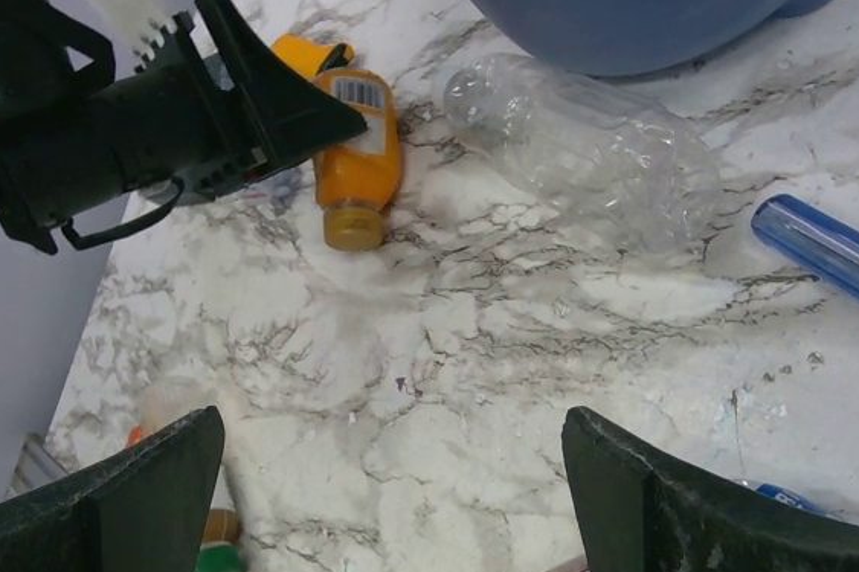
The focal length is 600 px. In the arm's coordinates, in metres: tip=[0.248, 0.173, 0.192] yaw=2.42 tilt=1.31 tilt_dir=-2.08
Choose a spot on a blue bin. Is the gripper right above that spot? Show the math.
Blue bin: pixel (603, 25)
Going straight down, the gripper lands at: (636, 490)
Offset right in the image: about 0.041 m, ignoring height (the point only appears left of the landing spot because of the viewpoint)
Offset up in the image: about 0.194 m
Image right, in the arm's axes = (cos(yaw), sin(yaw)) = (cos(2.42), sin(2.42)) = (-0.751, 0.661)
Image up, in the arm's axes = (-sin(yaw), cos(yaw)) = (-0.661, -0.751)
Move = offset right * image right + offset up * image up = 0.041 * (-0.751, 0.661) + 0.194 * (-0.661, -0.751) = (-0.159, -0.119) m
Goal = tip + move = (0.248, 0.173) + (-0.159, -0.119) = (0.089, 0.054) m
Length of the move = sqrt((-0.159)^2 + (-0.119)^2) = 0.199 m
Lined up (within 0.02 m)? 0.199 >= 0.02, so no
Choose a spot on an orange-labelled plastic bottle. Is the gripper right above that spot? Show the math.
Orange-labelled plastic bottle: pixel (359, 171)
Going straight down, the gripper lands at: (636, 490)
Offset right in the image: about -0.134 m
Offset up in the image: about 0.213 m
Image right, in the arm's axes = (cos(yaw), sin(yaw)) = (cos(2.42), sin(2.42)) = (-0.751, 0.661)
Image up, in the arm's axes = (-sin(yaw), cos(yaw)) = (-0.661, -0.751)
Move = offset right * image right + offset up * image up = -0.134 * (-0.751, 0.661) + 0.213 * (-0.661, -0.751) = (-0.040, -0.249) m
Goal = tip + move = (0.248, 0.173) + (-0.040, -0.249) = (0.208, -0.076) m
Length of the move = sqrt((-0.040)^2 + (-0.249)^2) = 0.252 m
Lined up (within 0.02 m)? 0.252 >= 0.02, so no
